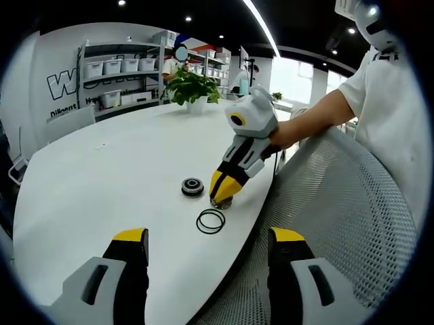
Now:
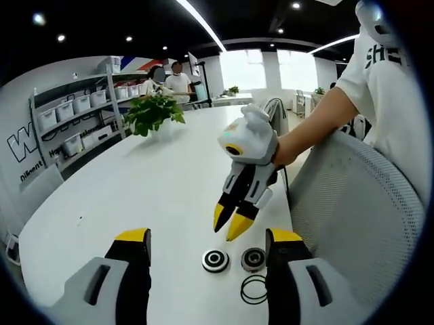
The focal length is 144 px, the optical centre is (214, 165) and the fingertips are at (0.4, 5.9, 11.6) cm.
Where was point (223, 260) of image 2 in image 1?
[199, 186]
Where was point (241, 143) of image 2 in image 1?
[245, 114]
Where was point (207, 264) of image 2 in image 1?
[186, 185]
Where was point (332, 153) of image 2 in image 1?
[323, 145]
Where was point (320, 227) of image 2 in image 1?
[297, 205]
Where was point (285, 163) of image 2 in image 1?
[281, 145]
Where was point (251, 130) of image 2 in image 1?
[256, 105]
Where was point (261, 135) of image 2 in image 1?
[263, 111]
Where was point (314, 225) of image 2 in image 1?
[292, 202]
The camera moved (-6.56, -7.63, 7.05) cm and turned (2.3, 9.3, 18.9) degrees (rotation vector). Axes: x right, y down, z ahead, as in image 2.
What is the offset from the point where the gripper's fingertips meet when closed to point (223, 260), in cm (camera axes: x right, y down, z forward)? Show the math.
Match in image 1: (199, 186)
Lens distortion: too large to triangulate
Depth by eye ≈ 18.7 cm
Right of the camera ≈ 1.4 cm
Down from the camera ≈ 14.9 cm
From the fingertips = (right, down, depth) - fingertips = (1.4, 14.9, 18.7) - (0.4, 5.9, 11.6) = (1.0, 9.0, 7.1) cm
If I closed now, would that point be between the fingertips? no
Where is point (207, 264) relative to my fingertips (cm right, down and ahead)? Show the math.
Match in image 1: (186, 185)
Lens distortion: too large to triangulate
Depth by eye ≈ 18.4 cm
Right of the camera ≈ -1.0 cm
Down from the camera ≈ 15.5 cm
From the fingertips = (right, down, depth) - fingertips = (-1.0, 15.5, 18.4) - (0.4, 5.9, 11.6) = (-1.4, 9.6, 6.8) cm
If I closed now, would that point be between the fingertips? no
